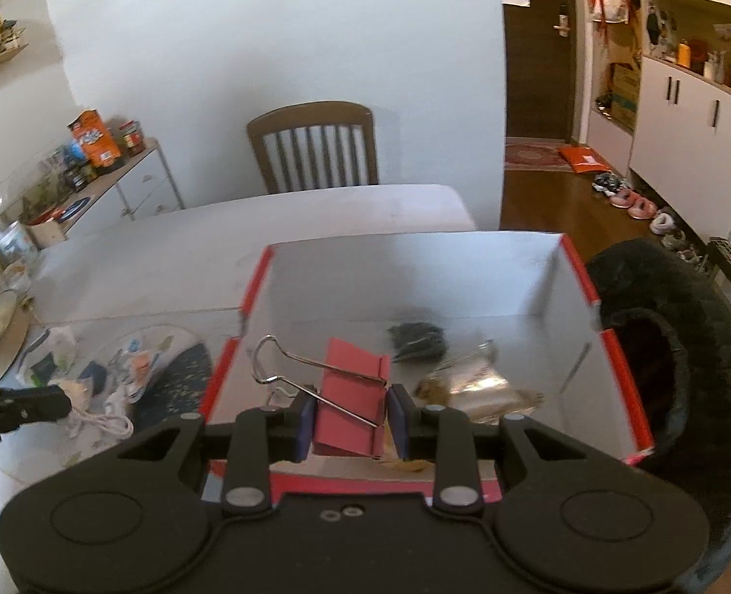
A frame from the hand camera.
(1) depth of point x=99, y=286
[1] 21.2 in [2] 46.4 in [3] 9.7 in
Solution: 1
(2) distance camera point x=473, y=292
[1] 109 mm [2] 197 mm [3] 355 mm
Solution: 3
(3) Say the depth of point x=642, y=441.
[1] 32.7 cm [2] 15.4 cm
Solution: 2
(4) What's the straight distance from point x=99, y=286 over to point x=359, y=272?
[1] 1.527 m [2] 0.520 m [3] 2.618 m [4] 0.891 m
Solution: 2
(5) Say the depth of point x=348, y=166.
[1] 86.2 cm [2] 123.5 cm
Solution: 2
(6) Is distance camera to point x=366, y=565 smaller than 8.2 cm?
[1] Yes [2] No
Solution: 1
